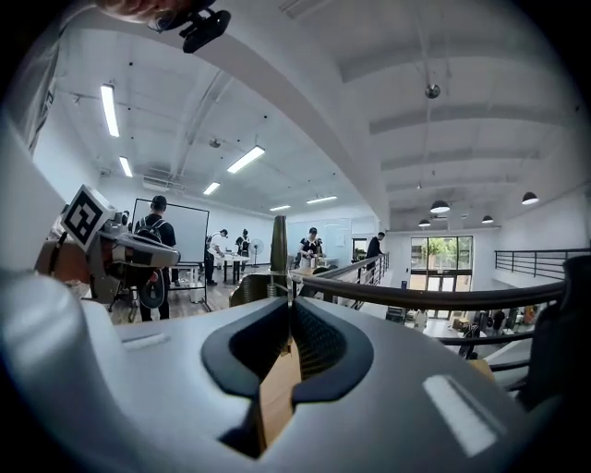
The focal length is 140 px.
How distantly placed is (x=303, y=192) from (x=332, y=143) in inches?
205.47

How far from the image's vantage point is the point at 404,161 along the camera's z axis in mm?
3166

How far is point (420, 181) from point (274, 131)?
16.413 ft

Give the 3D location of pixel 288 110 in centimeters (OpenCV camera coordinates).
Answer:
(-4.1, -89.0, 82.7)

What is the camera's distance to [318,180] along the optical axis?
5.177 meters

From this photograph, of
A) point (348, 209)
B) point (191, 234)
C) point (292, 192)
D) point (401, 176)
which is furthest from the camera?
point (292, 192)

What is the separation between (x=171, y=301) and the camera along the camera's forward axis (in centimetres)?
200.1

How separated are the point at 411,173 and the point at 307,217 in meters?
4.523

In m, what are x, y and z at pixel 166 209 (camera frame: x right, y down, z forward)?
(-2.004, -0.360, 1.725)

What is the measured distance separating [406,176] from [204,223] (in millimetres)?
5859

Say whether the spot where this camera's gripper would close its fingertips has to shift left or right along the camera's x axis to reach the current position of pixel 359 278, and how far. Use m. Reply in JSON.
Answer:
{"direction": "right", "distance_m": 0.933}

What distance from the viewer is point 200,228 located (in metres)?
2.135

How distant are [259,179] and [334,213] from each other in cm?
341.2

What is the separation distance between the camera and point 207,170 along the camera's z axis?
13.610 ft

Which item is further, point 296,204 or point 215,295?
point 296,204

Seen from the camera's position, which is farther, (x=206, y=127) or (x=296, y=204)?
(x=296, y=204)

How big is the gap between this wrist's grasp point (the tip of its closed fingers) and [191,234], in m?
2.559

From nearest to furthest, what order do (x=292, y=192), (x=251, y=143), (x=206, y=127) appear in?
(x=206, y=127) < (x=251, y=143) < (x=292, y=192)

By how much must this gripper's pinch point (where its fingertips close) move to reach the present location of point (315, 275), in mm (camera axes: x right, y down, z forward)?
(158, 258, 854)

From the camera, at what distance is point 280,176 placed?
16.240 feet

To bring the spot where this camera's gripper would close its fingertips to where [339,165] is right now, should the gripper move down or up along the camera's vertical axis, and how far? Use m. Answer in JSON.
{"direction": "up", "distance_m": 0.852}

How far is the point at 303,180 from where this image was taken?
5228mm

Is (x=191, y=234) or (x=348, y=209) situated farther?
(x=348, y=209)

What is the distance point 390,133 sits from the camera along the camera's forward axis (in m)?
2.365

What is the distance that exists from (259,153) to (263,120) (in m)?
0.937

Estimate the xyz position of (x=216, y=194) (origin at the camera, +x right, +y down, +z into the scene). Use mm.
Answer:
(-3203, -1556, 5223)

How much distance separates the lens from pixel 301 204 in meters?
6.635
